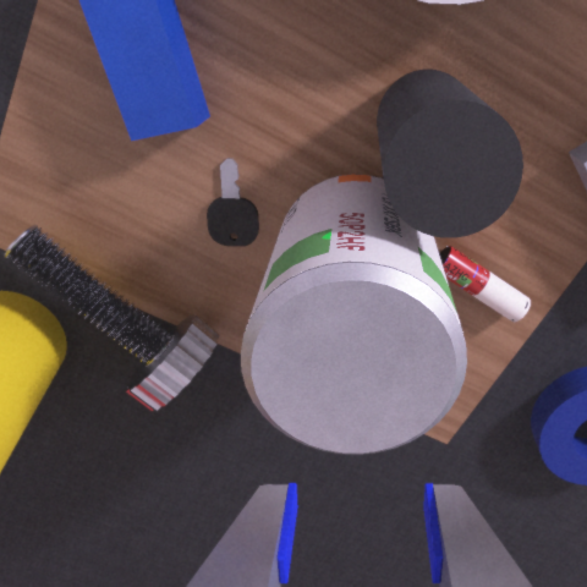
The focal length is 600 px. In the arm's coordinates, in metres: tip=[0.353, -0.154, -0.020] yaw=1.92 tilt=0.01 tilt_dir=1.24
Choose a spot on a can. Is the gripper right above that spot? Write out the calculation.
Can: at (352, 324)
Spot straight below the gripper: (360, 323)
Error right in the picture ≈ -0.003 m
Error up in the picture ≈ 0.000 m
Picture right, in the arm's axes = (cos(yaw), sin(yaw)) = (cos(1.92), sin(1.92)) = (-0.342, 0.940)
Picture up, in the arm's axes = (-sin(yaw), cos(yaw)) = (-0.940, -0.342)
Move = error right * picture right + error up * picture up = -0.003 * (-0.342, 0.940) + 0.000 * (-0.940, -0.342) = (0.001, -0.003) m
Goal = tip + move = (0.353, -0.154) + (0.001, -0.003) = (0.354, -0.157) m
Length of the move = sqrt(0.001^2 + (-0.003)^2) = 0.003 m
Lined up (within 0.02 m)? 0.003 < 0.02, so yes
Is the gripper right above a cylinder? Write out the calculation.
Cylinder: at (445, 155)
Spot straight below the gripper: (360, 323)
Error right in the picture ≈ 0.026 m
Error up in the picture ≈ 0.047 m
Picture right, in the arm's axes = (cos(yaw), sin(yaw)) = (cos(1.92), sin(1.92)) = (-0.342, 0.940)
Picture up, in the arm's axes = (-sin(yaw), cos(yaw)) = (-0.940, -0.342)
Move = error right * picture right + error up * picture up = 0.026 * (-0.342, 0.940) + 0.047 * (-0.940, -0.342) = (-0.053, 0.008) m
Goal = tip + move = (0.353, -0.154) + (-0.053, 0.008) = (0.300, -0.146) m
Length of the move = sqrt((-0.053)^2 + 0.008^2) = 0.054 m
Lined up (within 0.02 m)? 0.054 >= 0.02, so no
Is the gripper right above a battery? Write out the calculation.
Battery: at (483, 284)
Spot straight below the gripper: (360, 323)
Error right in the picture ≈ 0.059 m
Error up in the picture ≈ -0.031 m, ignoring height (the point only appears above the landing spot because of the viewpoint)
Picture right, in the arm's axes = (cos(yaw), sin(yaw)) = (cos(1.92), sin(1.92)) = (-0.342, 0.940)
Picture up, in the arm's axes = (-sin(yaw), cos(yaw)) = (-0.940, -0.342)
Move = error right * picture right + error up * picture up = 0.059 * (-0.342, 0.940) + (-0.031) * (-0.940, -0.342) = (0.009, 0.066) m
Goal = tip + move = (0.353, -0.154) + (0.009, 0.066) = (0.362, -0.088) m
Length of the move = sqrt(0.009^2 + 0.066^2) = 0.067 m
Lined up (within 0.02 m)? 0.067 >= 0.02, so no
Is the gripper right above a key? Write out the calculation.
Key: at (232, 212)
Spot straight below the gripper: (360, 323)
Error right in the picture ≈ -0.060 m
Error up in the picture ≈ 0.001 m
Picture right, in the arm's axes = (cos(yaw), sin(yaw)) = (cos(1.92), sin(1.92)) = (-0.342, 0.940)
Picture up, in the arm's axes = (-sin(yaw), cos(yaw)) = (-0.940, -0.342)
Move = error right * picture right + error up * picture up = -0.060 * (-0.342, 0.940) + 0.001 * (-0.940, -0.342) = (0.020, -0.057) m
Goal = tip + move = (0.353, -0.154) + (0.020, -0.057) = (0.373, -0.211) m
Length of the move = sqrt(0.020^2 + (-0.057)^2) = 0.060 m
Lined up (within 0.02 m)? 0.060 >= 0.02, so no
